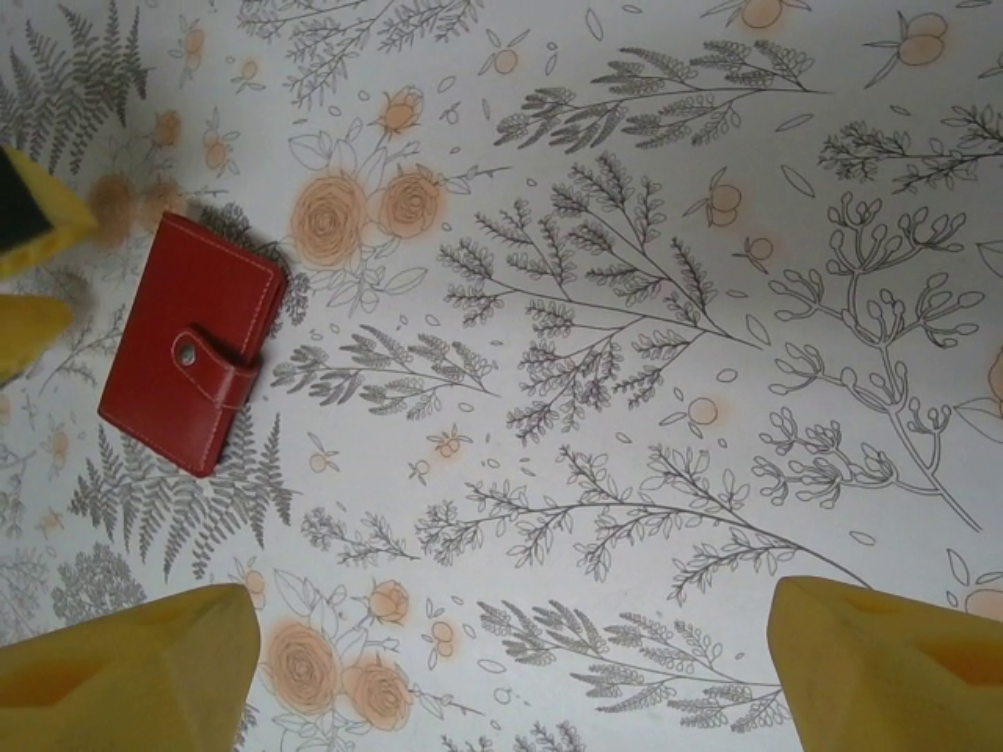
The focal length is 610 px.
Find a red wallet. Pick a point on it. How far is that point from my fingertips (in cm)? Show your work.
Where the fingertips would meet: at (513, 608), depth ≈ 9.3 cm
Red wallet: at (185, 367), depth ≈ 26.8 cm
Ahead = object depth − fingertip depth = 26.8 − 9.3 = 17.5 cm
Right of the fingertips ≈ -14.2 cm
Down from the fingertips ≈ -3.9 cm
Straight-line distance = √(ahead² + right² + down²) = √(17.5² + (-14.2)² + (-3.9)²) = 22.9 cm
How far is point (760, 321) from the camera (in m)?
0.193
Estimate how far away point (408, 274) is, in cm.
24.6
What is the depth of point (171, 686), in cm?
7.1
